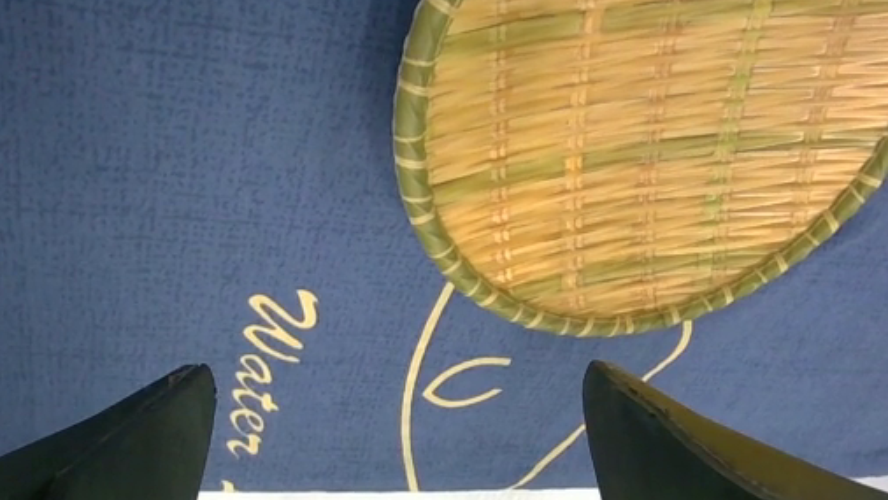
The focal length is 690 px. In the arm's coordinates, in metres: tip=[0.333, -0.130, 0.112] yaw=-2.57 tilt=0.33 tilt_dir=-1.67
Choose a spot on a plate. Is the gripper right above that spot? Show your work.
Plate: pixel (681, 79)
Spot straight below the gripper: (338, 189)
Error right in the picture ≈ 0.110 m
Error up in the picture ≈ 0.030 m
Picture right, in the arm's axes = (cos(yaw), sin(yaw)) = (cos(-2.57), sin(-2.57)) = (-0.841, -0.541)
Picture up, in the arm's axes = (-sin(yaw), cos(yaw)) = (0.541, -0.841)
Move = error right × picture right + error up × picture up = 0.110 × (-0.841, -0.541) + 0.030 × (0.541, -0.841) = (-0.076, -0.085) m
Target = tip + move = (0.333, -0.130) + (-0.076, -0.085) = (0.257, -0.215) m
Distance to move = √((-0.076)² + (-0.085)²) = 0.114 m
Lined up (within 0.02 m)? 0.114 ≥ 0.02, so no
